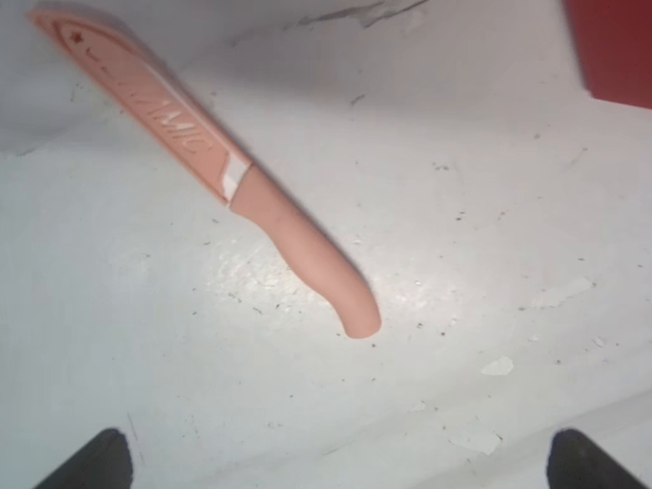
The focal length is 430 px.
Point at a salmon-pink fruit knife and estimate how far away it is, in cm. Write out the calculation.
Position in the image: (121, 66)
Opposite edges: (196, 178), (233, 142)
Size in pixels = sqrt((233 - 196)**2 + (178 - 142)**2) = 52 px
True size ~ 2.0 cm
Depth = focal length * true size / size in pixels = 430 * 2.0 / 52 = 16.5 cm
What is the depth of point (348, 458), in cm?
22.4
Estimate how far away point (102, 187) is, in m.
0.16
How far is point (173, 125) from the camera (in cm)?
16.0
